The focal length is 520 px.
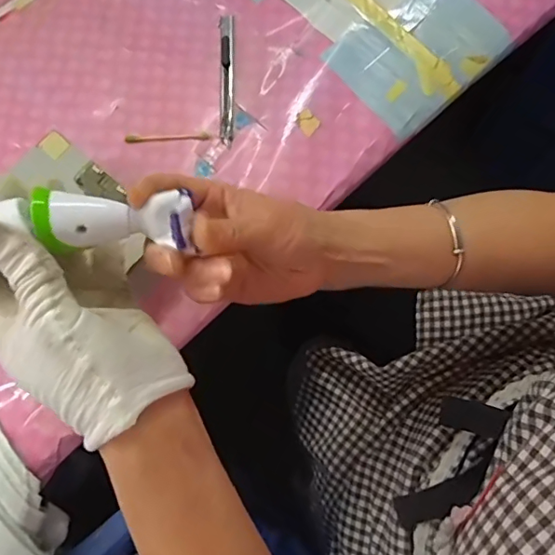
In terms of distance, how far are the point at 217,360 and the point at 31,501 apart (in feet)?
1.182

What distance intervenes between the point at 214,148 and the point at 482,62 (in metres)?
0.250

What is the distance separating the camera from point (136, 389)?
0.242 m

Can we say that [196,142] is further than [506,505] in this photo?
Yes

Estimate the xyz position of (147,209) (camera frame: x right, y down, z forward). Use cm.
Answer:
(-6.6, -3.4, 26.4)

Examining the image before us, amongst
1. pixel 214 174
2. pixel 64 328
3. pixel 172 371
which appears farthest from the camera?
pixel 214 174

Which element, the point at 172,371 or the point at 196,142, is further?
the point at 196,142

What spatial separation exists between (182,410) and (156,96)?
30.1cm

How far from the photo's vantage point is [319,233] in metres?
0.321

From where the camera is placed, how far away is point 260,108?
450mm

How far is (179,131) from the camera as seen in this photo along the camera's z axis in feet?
1.459

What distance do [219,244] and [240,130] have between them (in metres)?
0.209

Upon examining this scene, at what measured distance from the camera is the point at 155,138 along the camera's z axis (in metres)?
0.445

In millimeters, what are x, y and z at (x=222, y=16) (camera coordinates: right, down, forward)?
(-51, -239, 474)

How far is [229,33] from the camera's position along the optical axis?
46.6 cm

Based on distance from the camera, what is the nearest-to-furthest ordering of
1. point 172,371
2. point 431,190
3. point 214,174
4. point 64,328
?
point 64,328 < point 172,371 < point 214,174 < point 431,190

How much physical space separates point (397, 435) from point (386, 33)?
0.373m

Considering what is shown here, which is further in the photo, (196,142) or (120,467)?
(196,142)

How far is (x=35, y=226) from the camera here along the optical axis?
247mm

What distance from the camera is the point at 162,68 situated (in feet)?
1.517

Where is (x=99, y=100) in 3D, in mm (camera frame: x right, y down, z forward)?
(-157, -156, 456)

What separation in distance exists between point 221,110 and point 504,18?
272mm

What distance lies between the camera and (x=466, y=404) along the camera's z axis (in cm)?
40.4
